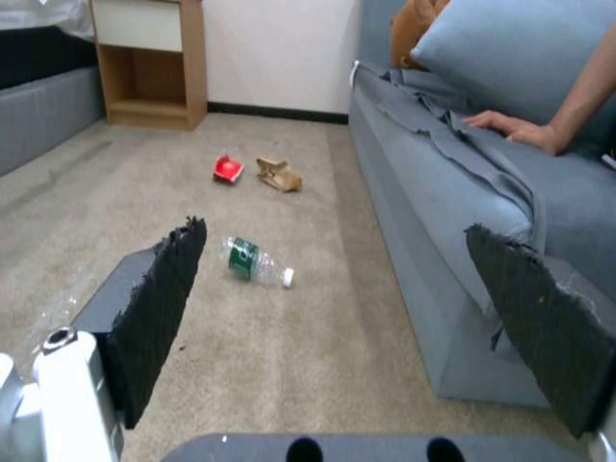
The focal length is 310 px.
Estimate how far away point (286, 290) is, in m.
0.732
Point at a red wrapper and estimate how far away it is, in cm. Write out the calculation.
Pixel: (228, 168)
Endpoints: (215, 164), (238, 177)
Size in pixels = √((238 − 215)² + (177 − 164)²) = 26 px
Physical size ≈ 9.0 cm
Distance = focal length × physical size ÷ size in pixels = 310 × 9.0 ÷ 26 = 107.3 cm
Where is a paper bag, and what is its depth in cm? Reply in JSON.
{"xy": [279, 174], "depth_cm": 111.7}
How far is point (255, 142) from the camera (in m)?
1.474
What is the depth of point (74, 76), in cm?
132.6
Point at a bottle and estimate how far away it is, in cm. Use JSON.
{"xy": [256, 262], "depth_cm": 72.2}
